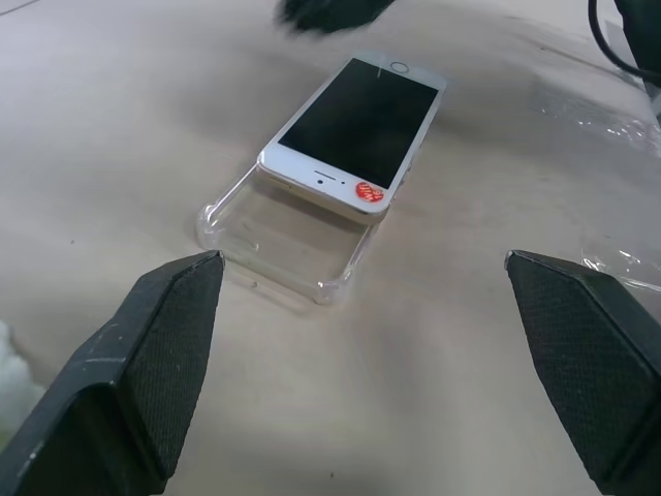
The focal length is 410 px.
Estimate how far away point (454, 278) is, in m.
0.14
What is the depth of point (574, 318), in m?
0.07
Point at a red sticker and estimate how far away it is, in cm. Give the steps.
Pixel: (366, 191)
Opposite edges: (357, 187), (381, 200)
Apparent span = sqrt((381 - 357)^2 + (200 - 187)^2) = 27 px
Real span: about 1.1 cm
Depth = focal length * real span / apparent span = 410 * 1.1 / 27 = 16.7 cm
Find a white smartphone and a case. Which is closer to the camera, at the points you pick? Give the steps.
White smartphone: pixel (343, 154), depth: about 16.5 cm
Case: pixel (274, 235), depth: about 14.3 cm
Comparison: 14.3 < 16.5
Answer: case
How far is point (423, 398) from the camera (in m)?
0.11
